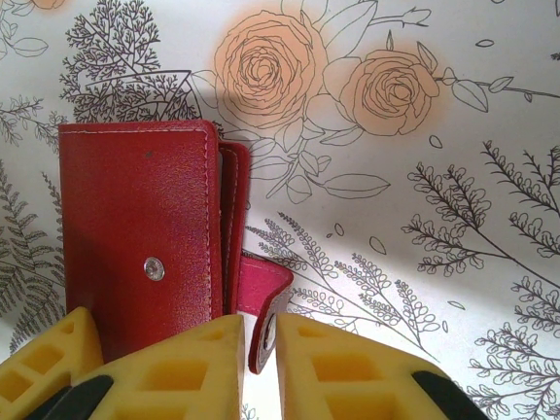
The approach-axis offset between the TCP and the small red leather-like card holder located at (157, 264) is 4.0 cm.
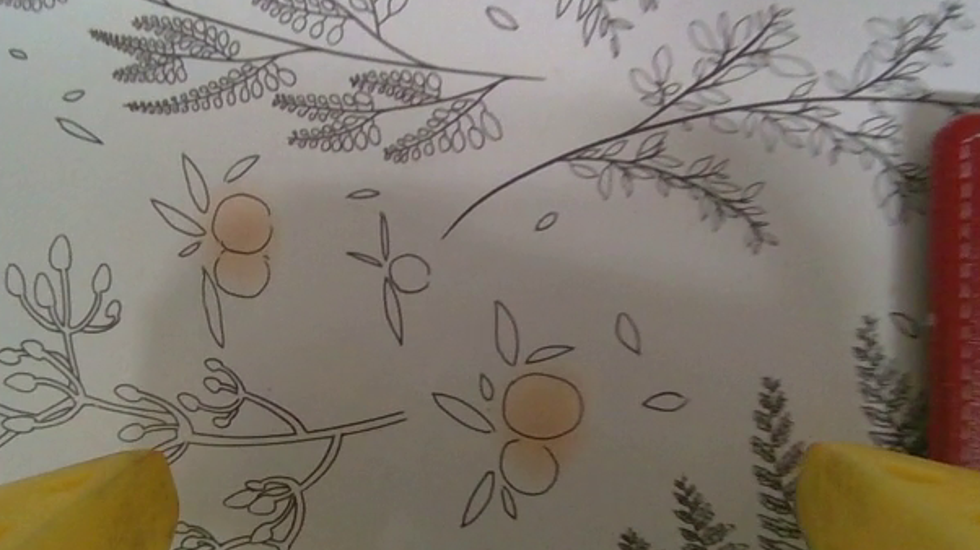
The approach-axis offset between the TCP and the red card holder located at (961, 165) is 1.8 cm.
